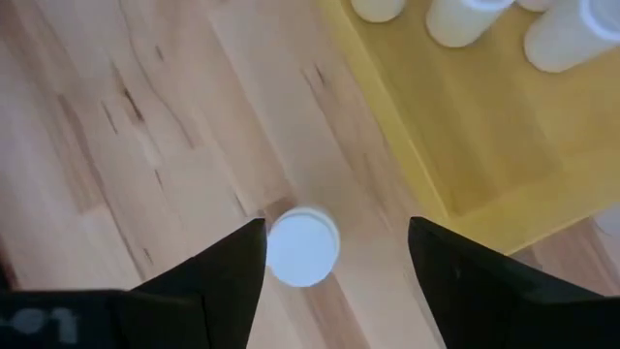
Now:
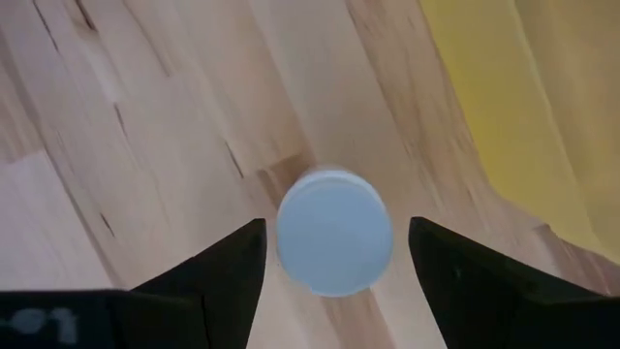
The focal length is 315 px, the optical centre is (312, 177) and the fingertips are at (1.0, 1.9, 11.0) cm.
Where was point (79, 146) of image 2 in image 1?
[130, 200]
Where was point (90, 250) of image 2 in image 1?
[135, 276]
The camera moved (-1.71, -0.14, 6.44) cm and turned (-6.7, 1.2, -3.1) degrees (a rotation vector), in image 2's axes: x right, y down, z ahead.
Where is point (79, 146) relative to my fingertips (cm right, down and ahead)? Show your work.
In image 1: (130, 200)
Lens distortion: small
Corrected for the turn = (130, 200) rotated by (6.7, -1.2, 3.1) degrees = (121, 153)
Shift in x = 121 - 79 = 42 px
Pixels from centre = 121 - 312 = -191 px
Depth = (focal length × move right - pixels from centre × move ahead) / shift = (315 × (-1.71) - (-191) × 6.44) / 42 = (-538.65 - (-1230.04)) / 42 = 691.39 / 42 = 16.5 cm
Right of the camera = (x - centre x) × depth / focal length = (79 - 312) × 16.5 / 315 = -12.2 cm
Down from the camera = (y - centre y) × depth / focal length = (146 - 177) × 16.5 / 315 = -1.6 cm
Offset = (right, down, depth) - fingertips = (-12.2, -1.6, 16.5) - (1.0, 1.9, 11.0) = (-13.2, -3.5, 5.5) cm
Would the fingertips close on that exact spot? no
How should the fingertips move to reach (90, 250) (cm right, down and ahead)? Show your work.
In image 1: (135, 276)
Lens distortion: small
Corrected for the turn = (135, 276) rotated by (6.7, -1.2, 3.1) degrees = (127, 228)
Shift in x = 127 - 90 = 37 px
Pixels from centre = 127 - 312 = -185 px
Depth = (focal length × move right - pixels from centre × move ahead) / shift = (315 × (-1.71) - (-185) × 6.44) / 37 = (-538.65 - (-1191.4)) / 37 = 652.75 / 37 = 17.6 cm
Right of the camera ≈ -12.6 cm
Down from the camera ≈ 4.1 cm
Offset = (right, down, depth) - fingertips = (-12.6, 4.1, 17.6) - (1.0, 1.9, 11.0) = (-13.6, 2.2, 6.6) cm
Would the fingertips close on that exact spot? no
